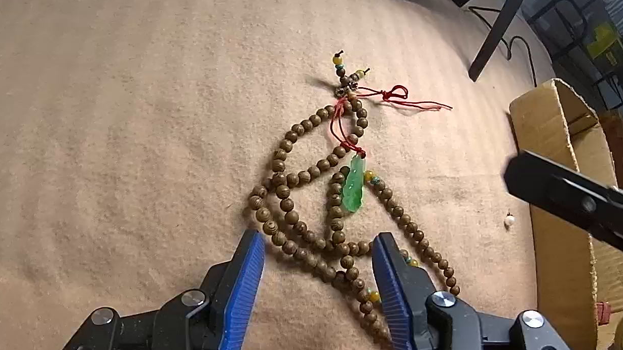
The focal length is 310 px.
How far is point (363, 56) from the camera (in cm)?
21.8
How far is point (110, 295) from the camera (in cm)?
10.4
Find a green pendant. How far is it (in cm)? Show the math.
Location: (352, 193)
Opposite edges: (350, 211), (356, 154)
Size in the image = sqrt((356 - 350)**2 + (211 - 154)**2) = 57 px
Actual size ~ 3.1 cm
Depth = focal length * actual size / size in the image = 310 * 3.1 / 57 = 16.9 cm
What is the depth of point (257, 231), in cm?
11.7
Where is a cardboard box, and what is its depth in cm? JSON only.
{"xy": [563, 120], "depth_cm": 20.5}
